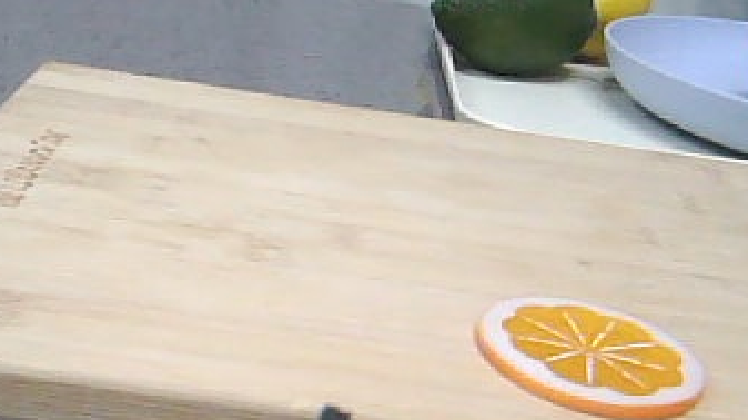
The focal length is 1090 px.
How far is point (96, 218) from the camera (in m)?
0.324
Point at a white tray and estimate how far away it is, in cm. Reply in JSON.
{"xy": [578, 103], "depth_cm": 57.3}
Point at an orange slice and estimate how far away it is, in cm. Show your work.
Location: (593, 358)
Opposite edges: (480, 321), (699, 394)
Apparent span = sqrt((699 - 480)^2 + (394 - 321)^2) = 231 px
Physical span ≈ 5.7 cm
Depth = focal length * physical span / apparent span = 1090 * 5.7 / 231 = 26.9 cm
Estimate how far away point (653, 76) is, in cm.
52.0
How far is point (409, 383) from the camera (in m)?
0.265
